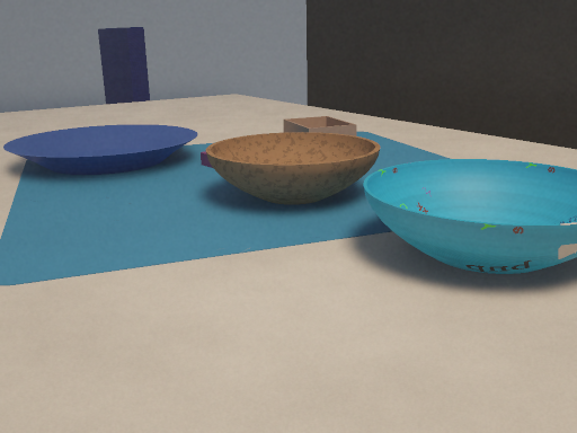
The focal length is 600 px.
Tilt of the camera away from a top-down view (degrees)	73 degrees
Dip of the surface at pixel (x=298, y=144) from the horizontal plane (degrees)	61 degrees
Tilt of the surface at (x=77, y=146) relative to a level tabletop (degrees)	25 degrees
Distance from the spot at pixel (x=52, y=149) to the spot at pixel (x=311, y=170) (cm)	33.7 centimeters
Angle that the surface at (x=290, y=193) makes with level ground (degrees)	37 degrees
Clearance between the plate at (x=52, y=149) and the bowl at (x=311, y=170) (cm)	7.6 centimeters
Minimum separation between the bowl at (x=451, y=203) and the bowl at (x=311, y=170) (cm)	3.0 centimeters
